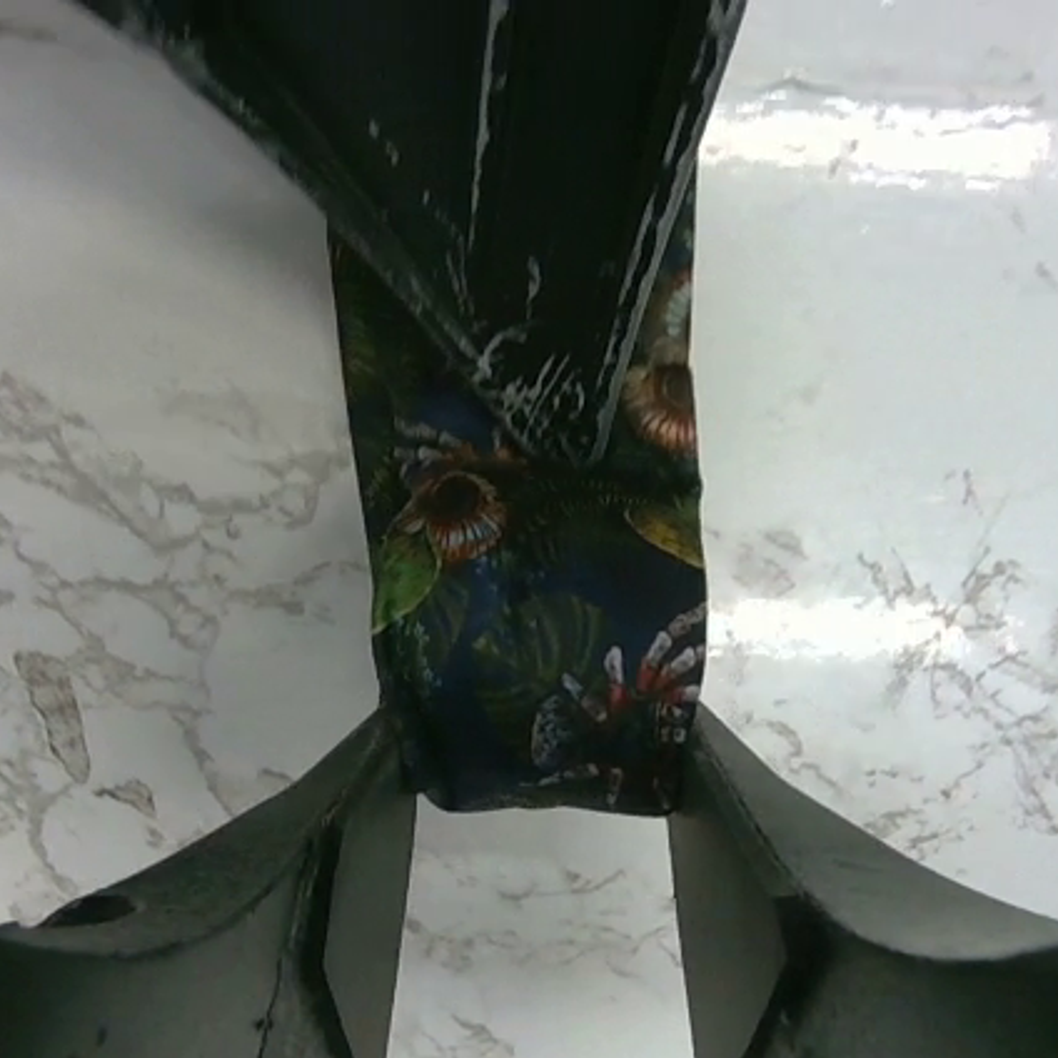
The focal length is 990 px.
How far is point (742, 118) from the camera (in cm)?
16.1
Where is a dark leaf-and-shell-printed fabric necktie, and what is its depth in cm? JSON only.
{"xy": [540, 612], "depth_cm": 12.8}
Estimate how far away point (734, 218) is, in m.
0.165
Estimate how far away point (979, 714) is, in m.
0.187
